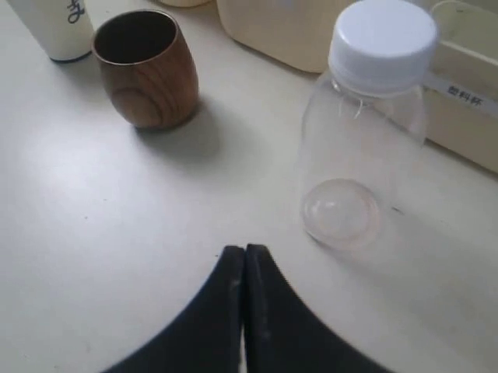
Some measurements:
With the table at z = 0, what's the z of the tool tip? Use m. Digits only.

0.132

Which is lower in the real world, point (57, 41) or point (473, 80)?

point (57, 41)

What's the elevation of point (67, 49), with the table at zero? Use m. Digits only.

0.016

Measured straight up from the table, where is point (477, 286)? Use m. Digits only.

0.000

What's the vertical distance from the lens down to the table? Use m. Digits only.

0.248

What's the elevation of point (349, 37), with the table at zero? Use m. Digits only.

0.152

